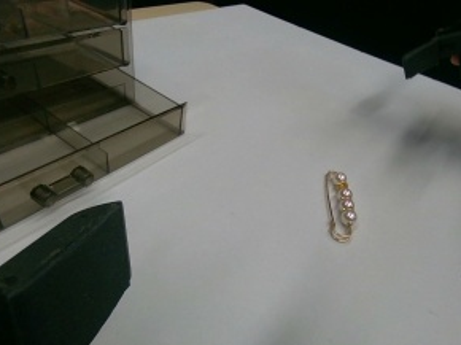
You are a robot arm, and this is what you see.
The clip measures 0.7 in across.
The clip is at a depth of 11.1 in.
